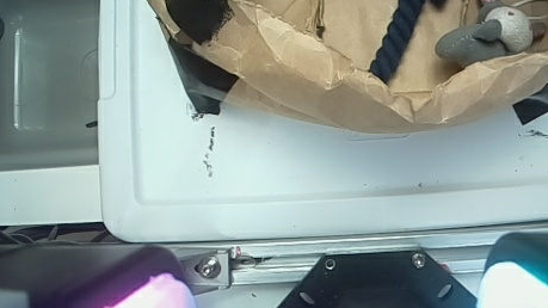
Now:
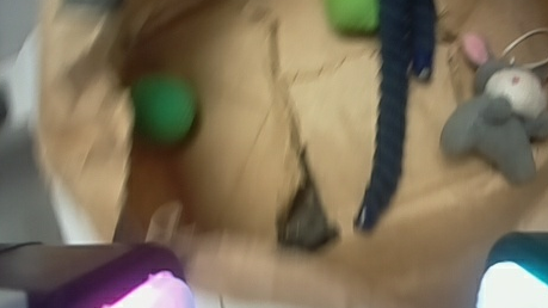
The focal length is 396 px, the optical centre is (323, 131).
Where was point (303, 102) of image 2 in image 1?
out of view
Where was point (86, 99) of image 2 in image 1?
out of view
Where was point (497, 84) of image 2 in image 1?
[494, 14]
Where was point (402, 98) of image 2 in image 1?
[416, 12]
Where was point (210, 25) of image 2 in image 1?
out of view
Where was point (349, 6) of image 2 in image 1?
out of view
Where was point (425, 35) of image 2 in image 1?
out of view
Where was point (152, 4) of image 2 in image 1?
out of view
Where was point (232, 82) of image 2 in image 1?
out of view
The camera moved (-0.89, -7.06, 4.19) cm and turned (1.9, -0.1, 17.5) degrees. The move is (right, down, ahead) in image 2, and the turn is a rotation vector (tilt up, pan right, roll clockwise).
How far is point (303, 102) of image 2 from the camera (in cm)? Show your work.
Same point in image 1: out of view, so can't triangulate
Depth by eye: about 25.1 cm
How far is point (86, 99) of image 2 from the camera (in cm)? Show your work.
Same point in image 1: out of view, so can't triangulate
Depth by eye: about 15.4 cm
